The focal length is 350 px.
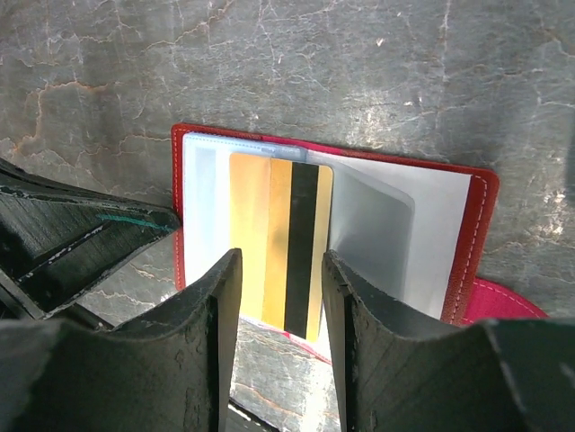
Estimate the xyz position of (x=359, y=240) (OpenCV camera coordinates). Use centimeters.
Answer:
(3.2, 1.0, 15.5)

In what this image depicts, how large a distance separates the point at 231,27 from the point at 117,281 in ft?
0.65

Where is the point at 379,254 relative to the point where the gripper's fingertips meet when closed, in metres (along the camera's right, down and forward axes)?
(0.043, -0.002, 0.003)

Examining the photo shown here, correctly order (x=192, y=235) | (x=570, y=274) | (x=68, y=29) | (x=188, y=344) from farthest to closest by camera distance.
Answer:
(x=68, y=29), (x=192, y=235), (x=570, y=274), (x=188, y=344)

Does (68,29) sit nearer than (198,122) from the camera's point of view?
No

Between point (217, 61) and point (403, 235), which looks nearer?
point (403, 235)

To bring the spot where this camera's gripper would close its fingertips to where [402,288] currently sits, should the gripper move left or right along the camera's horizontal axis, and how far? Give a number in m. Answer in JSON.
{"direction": "right", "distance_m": 0.053}

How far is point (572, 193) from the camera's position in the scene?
0.383 feet

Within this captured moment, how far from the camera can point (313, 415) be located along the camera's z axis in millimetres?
199

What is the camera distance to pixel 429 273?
14.6 centimetres

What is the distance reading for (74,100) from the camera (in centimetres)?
23.6

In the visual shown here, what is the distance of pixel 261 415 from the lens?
221 millimetres

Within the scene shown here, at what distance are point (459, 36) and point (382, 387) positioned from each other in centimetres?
11.9

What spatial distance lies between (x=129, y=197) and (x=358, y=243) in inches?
6.19

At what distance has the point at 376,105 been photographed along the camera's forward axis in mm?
141

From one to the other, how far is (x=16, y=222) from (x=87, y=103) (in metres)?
0.10

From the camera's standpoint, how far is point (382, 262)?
15.3 centimetres

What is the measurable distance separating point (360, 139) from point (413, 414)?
114 millimetres

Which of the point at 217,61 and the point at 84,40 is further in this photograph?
the point at 84,40

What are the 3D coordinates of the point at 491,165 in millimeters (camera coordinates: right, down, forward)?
(74, -19, 126)

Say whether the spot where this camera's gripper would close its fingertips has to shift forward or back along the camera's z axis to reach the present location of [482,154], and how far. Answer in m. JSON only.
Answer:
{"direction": "back", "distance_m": 0.022}

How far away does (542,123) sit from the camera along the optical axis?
0.381ft

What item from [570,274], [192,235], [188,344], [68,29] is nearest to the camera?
[188,344]

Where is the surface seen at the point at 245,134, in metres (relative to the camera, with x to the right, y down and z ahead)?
(-0.020, -0.041, 0.175)

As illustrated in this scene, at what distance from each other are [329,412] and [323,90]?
16.7 cm

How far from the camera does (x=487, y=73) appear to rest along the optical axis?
120 millimetres

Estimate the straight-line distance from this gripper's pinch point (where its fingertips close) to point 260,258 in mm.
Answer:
32
